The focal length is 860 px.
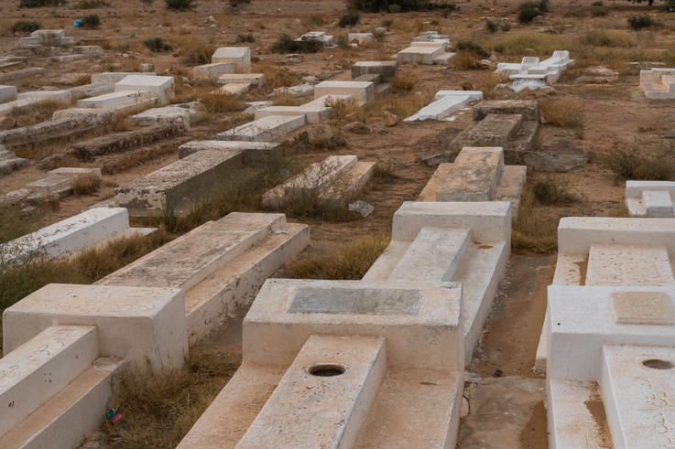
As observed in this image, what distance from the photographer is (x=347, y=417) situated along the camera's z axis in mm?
3442

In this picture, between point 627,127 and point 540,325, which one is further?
point 627,127

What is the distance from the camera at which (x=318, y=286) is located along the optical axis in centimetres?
474

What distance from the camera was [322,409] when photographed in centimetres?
353

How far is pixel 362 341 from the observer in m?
4.20

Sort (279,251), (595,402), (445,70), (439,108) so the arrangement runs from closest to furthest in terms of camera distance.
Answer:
(595,402)
(279,251)
(439,108)
(445,70)

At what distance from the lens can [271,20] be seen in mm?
37942

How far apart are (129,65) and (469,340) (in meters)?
18.3

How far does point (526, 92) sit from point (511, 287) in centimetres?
1070

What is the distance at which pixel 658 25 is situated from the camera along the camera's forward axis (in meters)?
31.1

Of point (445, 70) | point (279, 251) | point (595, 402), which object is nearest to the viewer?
point (595, 402)

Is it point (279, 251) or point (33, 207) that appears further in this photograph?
point (33, 207)

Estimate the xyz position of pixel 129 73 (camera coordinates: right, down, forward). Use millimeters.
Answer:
(-4652, -3384, 19292)

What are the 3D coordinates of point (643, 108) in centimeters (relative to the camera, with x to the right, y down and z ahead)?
(545, -207, 1516)

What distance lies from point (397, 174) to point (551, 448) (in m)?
7.11

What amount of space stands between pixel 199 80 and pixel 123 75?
1.64 metres

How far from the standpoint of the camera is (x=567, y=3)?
47385 mm

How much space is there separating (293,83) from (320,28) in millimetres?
15435

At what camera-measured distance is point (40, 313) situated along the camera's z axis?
475 cm

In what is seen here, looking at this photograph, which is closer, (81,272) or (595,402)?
(595,402)

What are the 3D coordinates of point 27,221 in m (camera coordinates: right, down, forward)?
(-3.03, -0.03, 8.44)

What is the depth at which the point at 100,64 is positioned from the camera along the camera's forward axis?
2276cm

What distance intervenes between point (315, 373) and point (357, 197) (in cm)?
566
